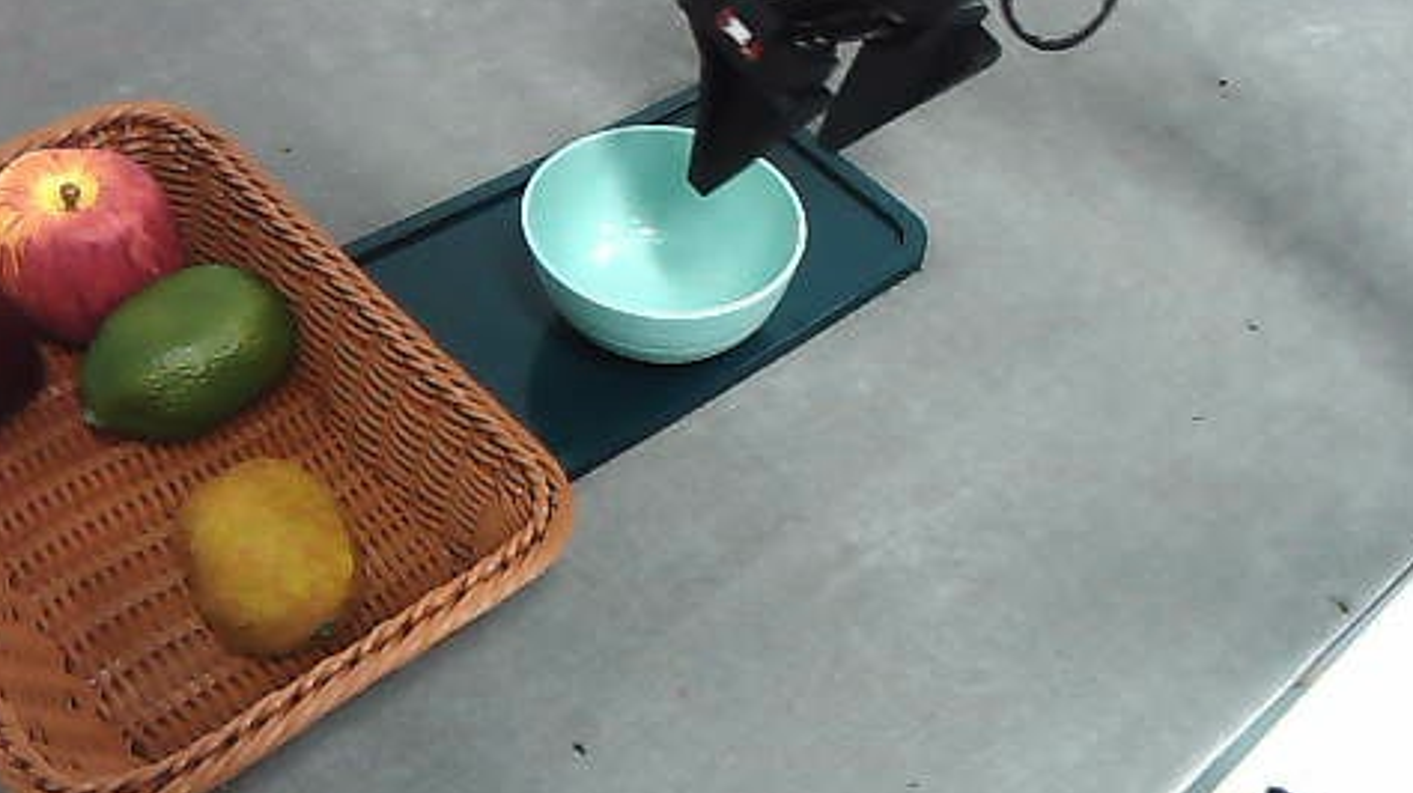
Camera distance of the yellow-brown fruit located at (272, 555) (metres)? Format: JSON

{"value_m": 0.457}

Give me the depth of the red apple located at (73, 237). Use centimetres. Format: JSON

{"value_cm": 50.5}

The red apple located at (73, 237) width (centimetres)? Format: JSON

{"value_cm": 6.9}

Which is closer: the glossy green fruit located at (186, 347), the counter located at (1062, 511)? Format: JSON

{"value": "glossy green fruit"}

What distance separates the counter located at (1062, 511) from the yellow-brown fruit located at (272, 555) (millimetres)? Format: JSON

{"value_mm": 317}

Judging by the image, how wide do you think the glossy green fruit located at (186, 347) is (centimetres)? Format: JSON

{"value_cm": 5.6}

